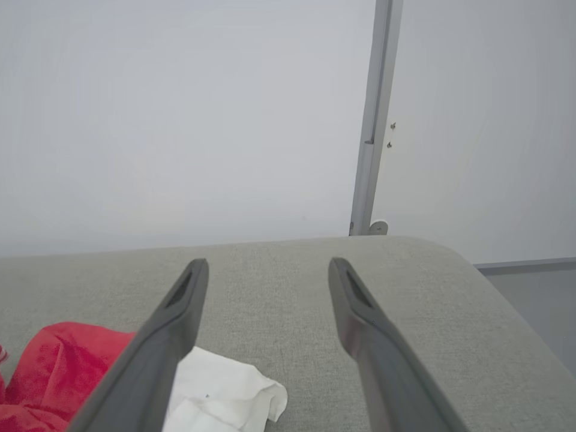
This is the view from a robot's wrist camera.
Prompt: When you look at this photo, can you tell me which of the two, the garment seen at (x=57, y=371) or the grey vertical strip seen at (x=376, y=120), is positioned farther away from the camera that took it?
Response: the grey vertical strip

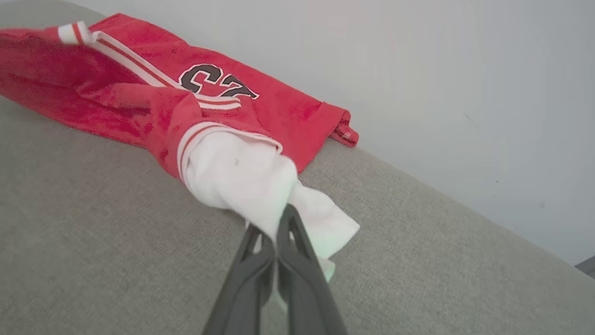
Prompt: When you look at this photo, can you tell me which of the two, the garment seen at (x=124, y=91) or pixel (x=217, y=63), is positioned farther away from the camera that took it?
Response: pixel (x=217, y=63)

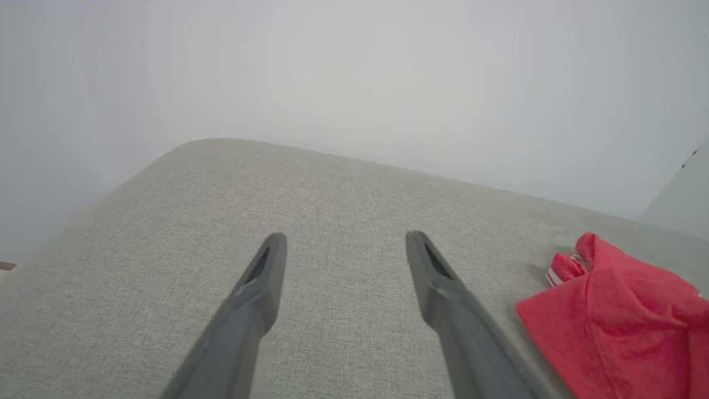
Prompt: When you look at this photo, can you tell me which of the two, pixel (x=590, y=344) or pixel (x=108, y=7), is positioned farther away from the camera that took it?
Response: pixel (x=108, y=7)

